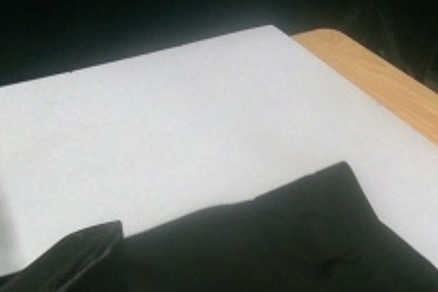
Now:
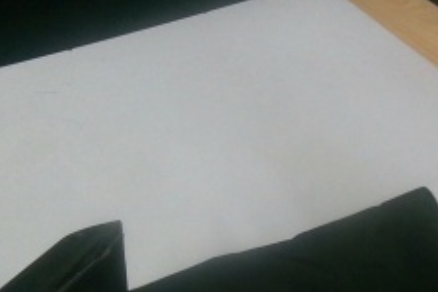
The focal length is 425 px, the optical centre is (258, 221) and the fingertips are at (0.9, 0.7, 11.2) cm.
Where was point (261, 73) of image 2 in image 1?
[226, 90]
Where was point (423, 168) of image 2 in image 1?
[347, 155]
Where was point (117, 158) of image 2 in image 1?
[117, 150]
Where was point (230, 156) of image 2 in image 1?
[204, 147]
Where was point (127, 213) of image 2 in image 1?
[127, 186]
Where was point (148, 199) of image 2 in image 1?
[143, 177]
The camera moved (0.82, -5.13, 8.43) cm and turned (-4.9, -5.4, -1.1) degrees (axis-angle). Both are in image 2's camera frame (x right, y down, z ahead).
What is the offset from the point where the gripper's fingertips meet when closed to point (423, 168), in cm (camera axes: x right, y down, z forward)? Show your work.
Same point in image 1: (347, 155)
Lens distortion: small
With the camera's turn undone = (347, 155) rotated by (4.9, 5.4, 1.1) degrees = (393, 117)
Shift in y = 117 − 168 = -51 px
Pixels from centre = 117 − 221 = -104 px
Depth = (focal length × move down − pixels from centre × move ahead) ÷ shift = (425 × (-5.13) − (-104) × 8.43) ÷ (-51) = (-2180.25 − (-876.72)) ÷ (-51) = -1303.53 ÷ (-51) = 25.6 cm
Right of the camera = (x − centre x) × depth ÷ focal length = (423 − 258) × 25.6 ÷ 425 = 9.9 cm
Down from the camera = (y − centre y) × depth ÷ focal length = (168 − 221) × 25.6 ÷ 425 = -3.2 cm
From the fingertips = (right, down, depth) − fingertips = (9.9, -3.2, 25.6) − (0.9, 0.7, 11.2) = (9.0, -3.9, 14.4) cm
Between the fingers? no
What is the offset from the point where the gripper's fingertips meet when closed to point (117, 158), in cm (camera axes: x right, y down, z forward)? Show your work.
Same point in image 1: (117, 150)
Lens distortion: small
With the camera's turn undone = (117, 150) rotated by (4.9, 5.4, 1.1) degrees = (160, 112)
Shift in y = 112 − 158 = -46 px
Pixels from centre = 112 − 221 = -109 px
Depth = (focal length × move down − pixels from centre × move ahead) ÷ shift = (425 × (-5.13) − (-109) × 8.43) ÷ (-46) = (-2180.25 − (-918.87)) ÷ (-46) = -1261.38 ÷ (-46) = 27.4 cm
Right of the camera = (x − centre x) × depth ÷ focal length = (117 − 258) × 27.4 ÷ 425 = -9.1 cm
Down from the camera = (y − centre y) × depth ÷ focal length = (158 − 221) × 27.4 ÷ 425 = -4.1 cm
From the fingertips = (right, down, depth) − fingertips = (-9.1, -4.1, 27.4) − (0.9, 0.7, 11.2) = (-10.0, -4.8, 16.2) cm
Between the fingers? no
